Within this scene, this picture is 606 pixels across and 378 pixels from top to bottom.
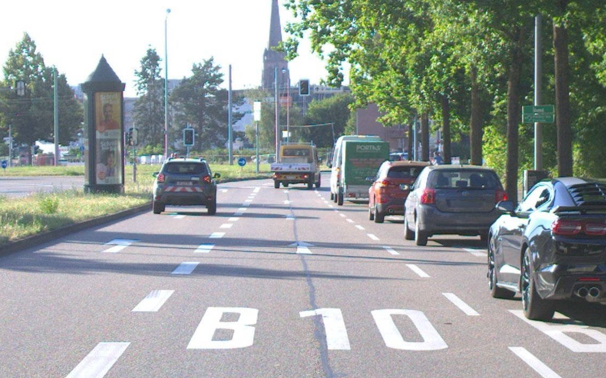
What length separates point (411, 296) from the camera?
65.3ft

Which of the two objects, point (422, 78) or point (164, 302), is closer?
point (164, 302)

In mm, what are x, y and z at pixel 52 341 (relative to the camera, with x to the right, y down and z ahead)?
(-2007, 1215, 14760)

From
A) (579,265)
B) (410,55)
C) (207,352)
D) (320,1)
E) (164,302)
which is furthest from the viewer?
(410,55)

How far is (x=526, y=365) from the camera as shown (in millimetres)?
13505

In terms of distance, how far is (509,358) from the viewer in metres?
13.9

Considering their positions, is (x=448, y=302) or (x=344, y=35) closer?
(x=448, y=302)

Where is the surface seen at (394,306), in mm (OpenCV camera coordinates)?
(929, 1185, 18624)

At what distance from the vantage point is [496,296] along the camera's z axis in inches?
799

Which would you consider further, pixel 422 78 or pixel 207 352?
pixel 422 78

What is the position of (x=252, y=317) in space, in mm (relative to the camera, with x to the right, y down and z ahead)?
(-463, 1184, 17099)

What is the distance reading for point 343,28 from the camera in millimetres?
57934

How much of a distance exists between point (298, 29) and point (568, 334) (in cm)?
4732

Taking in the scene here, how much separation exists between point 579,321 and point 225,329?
11.3 ft

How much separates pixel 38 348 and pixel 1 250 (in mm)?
12262

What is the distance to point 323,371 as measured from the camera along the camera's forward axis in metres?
13.0

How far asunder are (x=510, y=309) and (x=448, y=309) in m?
0.63

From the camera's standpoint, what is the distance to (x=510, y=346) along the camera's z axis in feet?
48.8

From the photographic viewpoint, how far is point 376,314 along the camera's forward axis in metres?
17.6

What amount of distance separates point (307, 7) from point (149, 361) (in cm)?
4576

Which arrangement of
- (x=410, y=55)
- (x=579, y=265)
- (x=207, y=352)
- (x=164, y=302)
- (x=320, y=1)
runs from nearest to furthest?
1. (x=207, y=352)
2. (x=579, y=265)
3. (x=164, y=302)
4. (x=320, y=1)
5. (x=410, y=55)

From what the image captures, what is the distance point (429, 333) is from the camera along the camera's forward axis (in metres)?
15.8

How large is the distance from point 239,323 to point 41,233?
50.2 feet
